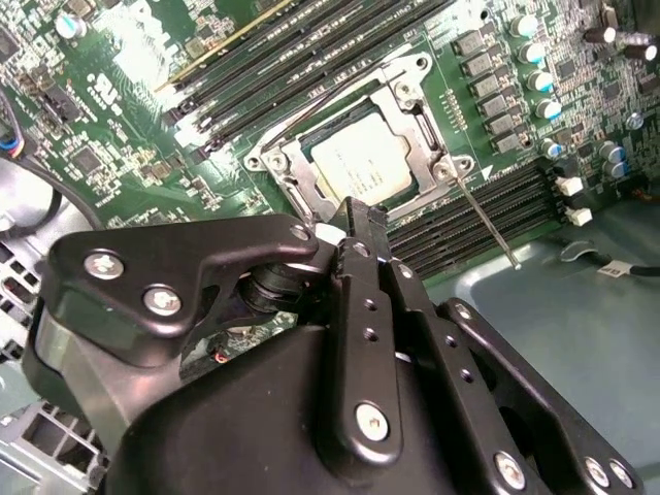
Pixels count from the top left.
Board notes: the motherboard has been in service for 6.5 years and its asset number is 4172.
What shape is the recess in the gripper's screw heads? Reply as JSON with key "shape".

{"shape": "star"}

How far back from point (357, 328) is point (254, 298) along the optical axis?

About 2.5cm.

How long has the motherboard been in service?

The motherboard has been in service for 6.5 years.

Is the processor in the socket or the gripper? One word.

Socket

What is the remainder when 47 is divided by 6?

The remainder is 5.

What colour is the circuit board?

The circuit board is green.

